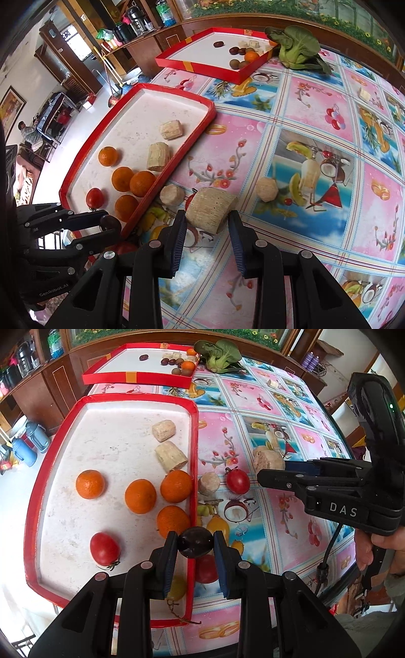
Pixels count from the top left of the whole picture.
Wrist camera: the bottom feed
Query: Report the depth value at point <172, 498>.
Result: About 6.3 in
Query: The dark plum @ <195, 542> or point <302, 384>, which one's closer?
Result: The dark plum @ <195, 542>
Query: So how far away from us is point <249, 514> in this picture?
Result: About 7.7 in
